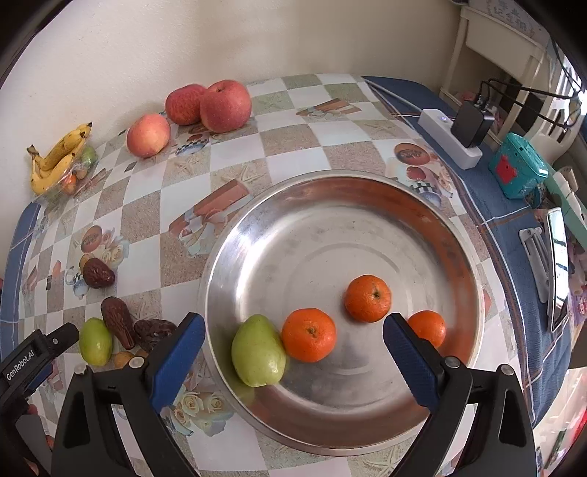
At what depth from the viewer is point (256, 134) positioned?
0.26 m

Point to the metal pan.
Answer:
[367, 191]

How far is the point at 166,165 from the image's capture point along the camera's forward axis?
24.9cm

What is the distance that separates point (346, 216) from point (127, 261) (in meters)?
0.24

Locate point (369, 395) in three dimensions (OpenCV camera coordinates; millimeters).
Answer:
(61, 112, 143)

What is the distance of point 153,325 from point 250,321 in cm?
8.0

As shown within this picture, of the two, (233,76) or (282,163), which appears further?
(233,76)

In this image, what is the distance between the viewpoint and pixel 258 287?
18.3 centimetres

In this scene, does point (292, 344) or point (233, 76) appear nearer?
point (292, 344)

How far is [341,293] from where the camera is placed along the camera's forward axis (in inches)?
7.08

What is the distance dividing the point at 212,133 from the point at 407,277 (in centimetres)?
30.4

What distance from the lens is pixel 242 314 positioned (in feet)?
0.56

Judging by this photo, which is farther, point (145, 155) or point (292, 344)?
point (145, 155)

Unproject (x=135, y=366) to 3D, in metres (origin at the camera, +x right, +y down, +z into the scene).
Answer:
(-0.058, 0.043, 0.061)

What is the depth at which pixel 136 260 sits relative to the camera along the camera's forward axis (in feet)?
0.66

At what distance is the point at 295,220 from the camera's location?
20.1 centimetres

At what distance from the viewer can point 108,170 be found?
0.901ft

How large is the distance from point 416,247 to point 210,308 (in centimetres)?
18.4
